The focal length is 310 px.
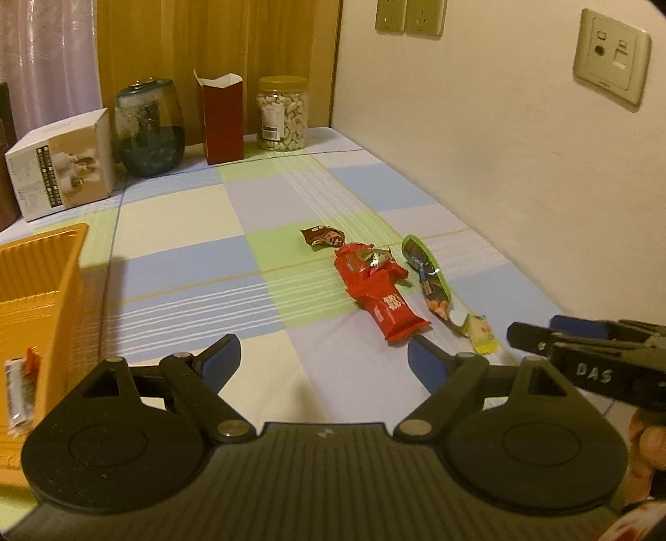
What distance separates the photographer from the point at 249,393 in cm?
21.0

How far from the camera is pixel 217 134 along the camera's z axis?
0.470 metres

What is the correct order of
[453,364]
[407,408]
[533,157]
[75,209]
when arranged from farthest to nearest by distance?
[75,209] > [533,157] > [407,408] > [453,364]

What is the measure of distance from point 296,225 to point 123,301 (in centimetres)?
21.9

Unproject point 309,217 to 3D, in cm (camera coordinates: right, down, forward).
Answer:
(-1.9, -5.8, 39.1)

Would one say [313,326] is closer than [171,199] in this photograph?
Yes

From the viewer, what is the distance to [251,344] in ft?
0.801

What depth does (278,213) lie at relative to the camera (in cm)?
39.5

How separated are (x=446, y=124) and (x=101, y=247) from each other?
0.504 meters

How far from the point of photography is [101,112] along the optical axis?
0.383m

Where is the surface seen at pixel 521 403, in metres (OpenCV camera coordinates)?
(0.049, 0.035, 0.060)

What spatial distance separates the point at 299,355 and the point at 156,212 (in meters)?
0.297

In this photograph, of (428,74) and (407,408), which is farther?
(428,74)

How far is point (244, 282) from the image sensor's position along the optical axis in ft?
0.977

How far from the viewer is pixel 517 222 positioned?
1.093 ft

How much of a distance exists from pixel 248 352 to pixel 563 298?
1.148 ft

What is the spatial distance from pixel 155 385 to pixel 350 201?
38.0cm

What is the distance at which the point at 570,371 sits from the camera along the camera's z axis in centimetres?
12.9

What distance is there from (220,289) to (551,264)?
37.1 centimetres

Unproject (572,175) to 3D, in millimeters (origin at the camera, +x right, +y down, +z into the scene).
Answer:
(267, -95, 244)

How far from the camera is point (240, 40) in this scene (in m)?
0.481

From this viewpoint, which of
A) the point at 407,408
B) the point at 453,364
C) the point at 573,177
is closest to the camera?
the point at 453,364

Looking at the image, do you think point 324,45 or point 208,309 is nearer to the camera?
point 208,309
